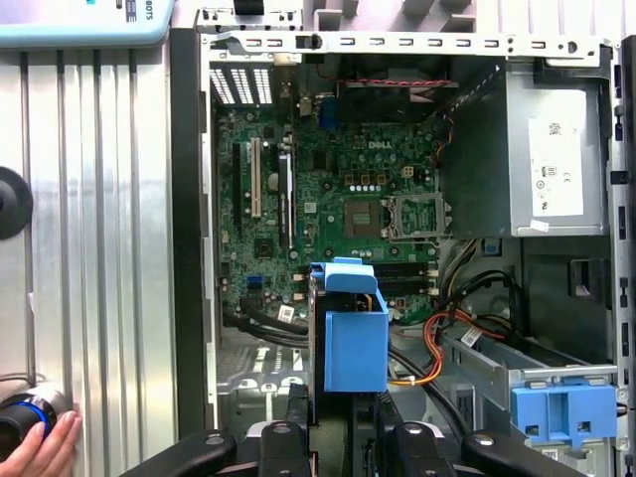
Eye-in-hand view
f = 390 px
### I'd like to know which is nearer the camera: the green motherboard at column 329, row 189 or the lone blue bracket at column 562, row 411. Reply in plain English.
The lone blue bracket is closer.

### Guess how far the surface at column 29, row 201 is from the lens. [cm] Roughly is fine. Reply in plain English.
Close to 43 cm.

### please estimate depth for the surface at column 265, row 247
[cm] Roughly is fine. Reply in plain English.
It's roughly 43 cm from the lens.

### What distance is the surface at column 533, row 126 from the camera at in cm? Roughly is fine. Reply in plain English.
The depth is 31 cm.

